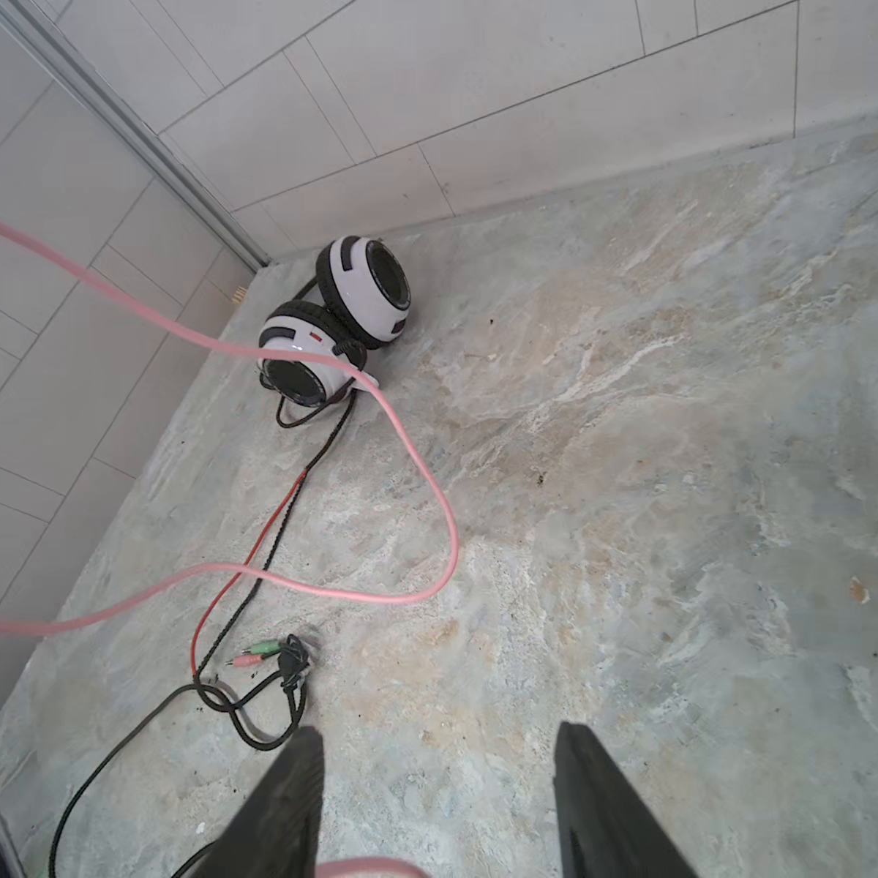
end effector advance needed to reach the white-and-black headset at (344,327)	40 centimeters.
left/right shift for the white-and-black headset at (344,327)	Left by 8 centimeters.
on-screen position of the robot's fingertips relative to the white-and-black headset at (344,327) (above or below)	Below.
